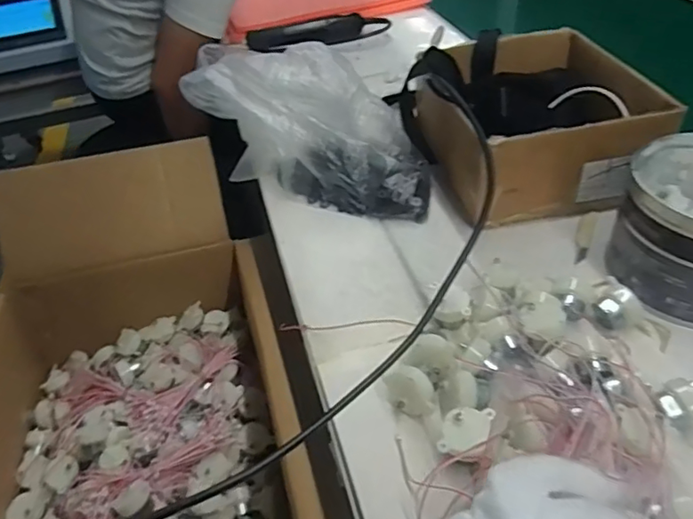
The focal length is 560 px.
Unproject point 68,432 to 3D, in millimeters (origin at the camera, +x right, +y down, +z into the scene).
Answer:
(-305, 187, 620)

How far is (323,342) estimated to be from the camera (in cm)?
48.2

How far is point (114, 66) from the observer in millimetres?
977

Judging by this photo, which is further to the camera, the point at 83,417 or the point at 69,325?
the point at 69,325

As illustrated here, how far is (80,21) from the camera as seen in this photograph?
0.942 meters

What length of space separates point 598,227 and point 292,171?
1.021ft

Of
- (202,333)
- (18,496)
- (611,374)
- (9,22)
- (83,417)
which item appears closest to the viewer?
(611,374)

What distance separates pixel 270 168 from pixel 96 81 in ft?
1.971

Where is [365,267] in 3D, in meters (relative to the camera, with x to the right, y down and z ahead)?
(0.016, 0.006, 0.539)

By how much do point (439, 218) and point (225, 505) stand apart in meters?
0.358

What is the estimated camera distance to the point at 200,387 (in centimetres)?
65.2

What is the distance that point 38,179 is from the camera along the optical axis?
63.9cm

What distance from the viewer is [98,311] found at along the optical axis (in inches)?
28.13

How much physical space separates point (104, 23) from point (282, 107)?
0.550m

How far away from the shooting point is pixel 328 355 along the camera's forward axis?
472 mm

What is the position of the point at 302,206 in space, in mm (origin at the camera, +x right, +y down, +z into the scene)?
(-50, -59, 610)

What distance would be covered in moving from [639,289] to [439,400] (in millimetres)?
197

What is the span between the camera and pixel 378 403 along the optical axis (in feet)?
1.421

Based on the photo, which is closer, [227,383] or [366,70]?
[227,383]

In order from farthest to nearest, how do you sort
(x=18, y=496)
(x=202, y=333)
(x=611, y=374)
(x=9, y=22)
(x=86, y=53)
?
(x=9, y=22)
(x=86, y=53)
(x=202, y=333)
(x=18, y=496)
(x=611, y=374)

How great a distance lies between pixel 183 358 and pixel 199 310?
0.234 ft

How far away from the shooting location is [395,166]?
577 mm

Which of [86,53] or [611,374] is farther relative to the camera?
[86,53]
